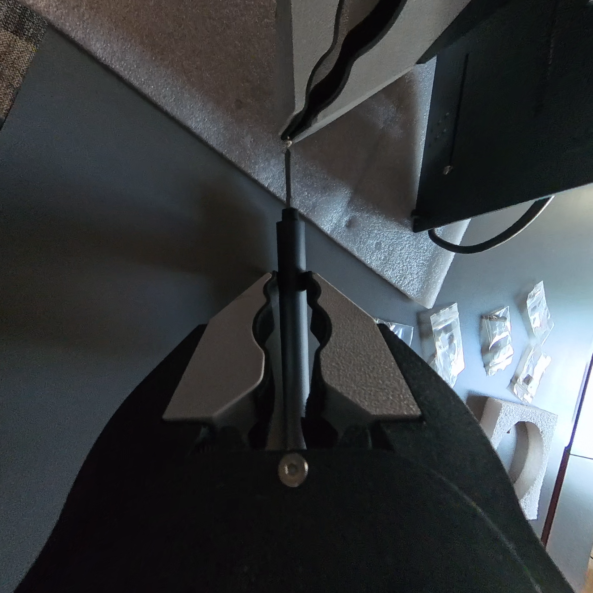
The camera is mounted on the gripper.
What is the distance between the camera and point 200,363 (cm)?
7.9 cm.
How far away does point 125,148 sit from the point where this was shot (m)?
0.121 m.
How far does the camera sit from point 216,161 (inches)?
5.4 in.
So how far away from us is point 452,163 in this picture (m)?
0.152 m.
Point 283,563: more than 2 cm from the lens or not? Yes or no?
Yes.
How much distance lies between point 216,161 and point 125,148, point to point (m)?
0.042 m.
